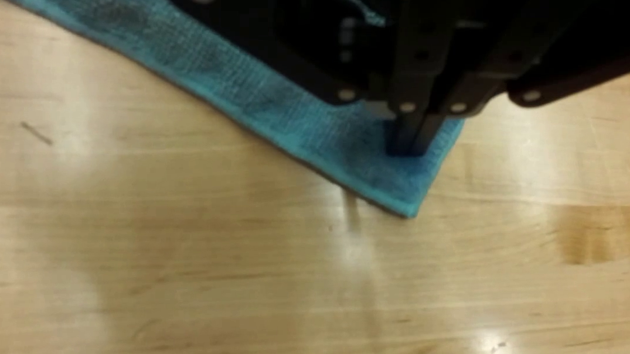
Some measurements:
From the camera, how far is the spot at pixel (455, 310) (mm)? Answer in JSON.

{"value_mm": 160}

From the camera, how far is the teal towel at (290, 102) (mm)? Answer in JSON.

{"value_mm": 156}

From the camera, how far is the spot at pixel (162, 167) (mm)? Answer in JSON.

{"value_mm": 146}

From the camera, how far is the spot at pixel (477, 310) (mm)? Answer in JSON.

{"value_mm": 162}

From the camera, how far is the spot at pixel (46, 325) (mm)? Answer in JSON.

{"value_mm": 131}

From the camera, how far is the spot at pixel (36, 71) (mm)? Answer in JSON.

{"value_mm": 143}

